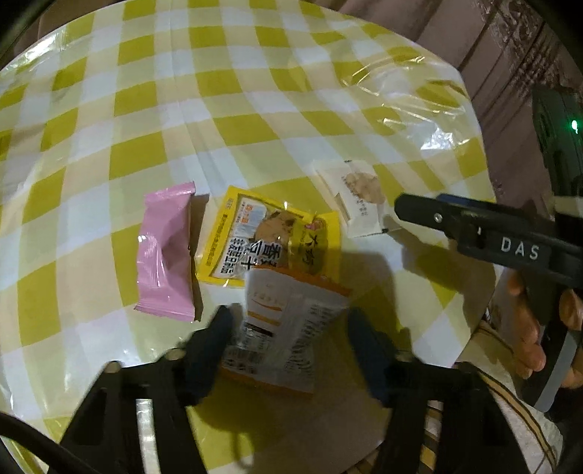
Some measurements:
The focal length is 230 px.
Input: What distance is pixel 331,75 from the camera at?
A. 1298 millimetres
B. 798 millimetres
C. 490 millimetres
D. 301 millimetres
Output: D
Input: What distance is the orange-and-white snack packet @ 282,343 from the camera at?
A. 66 millimetres
B. 24 millimetres
C. 40 millimetres
D. 108 millimetres
Output: D
Input: What distance is the yellow packet @ 262,239 from the camera at?
A. 142 millimetres
B. 90 millimetres
Output: A
Input: What distance is the pink packet @ 166,254 from the camera at?
A. 63 millimetres
B. 35 millimetres
C. 200 millimetres
D. 112 millimetres
Output: D
Input: What distance is the table @ 218,105 from the camera at?
A. 475 millimetres
B. 2101 millimetres
C. 999 millimetres
D. 226 millimetres
Output: D
Input: What distance is pixel 337,278 from the camera at?
A. 407 millimetres
B. 698 millimetres
C. 238 millimetres
D. 139 millimetres
Output: D
Input: I need to know: is pixel 235,198 over 300 millimetres from the camera?
A. No
B. Yes
Output: A
